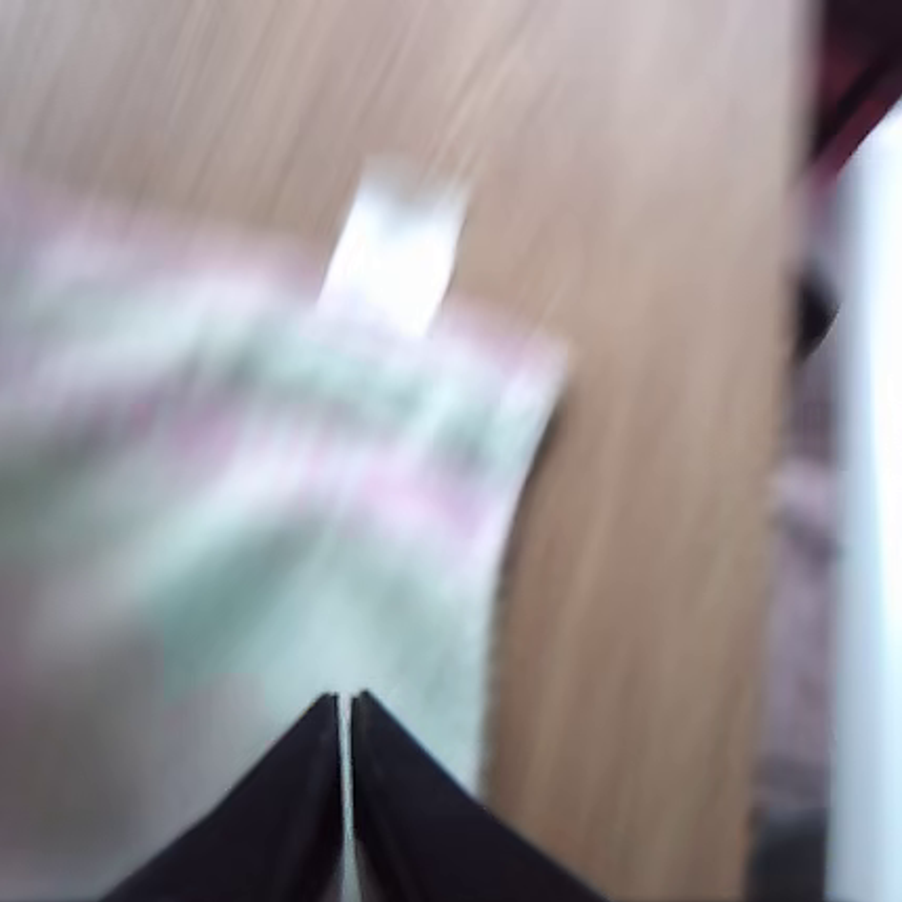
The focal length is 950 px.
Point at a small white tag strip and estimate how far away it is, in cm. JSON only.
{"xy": [390, 272], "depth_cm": 25.1}
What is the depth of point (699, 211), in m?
0.280
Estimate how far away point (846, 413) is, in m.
0.278
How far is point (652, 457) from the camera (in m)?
0.239
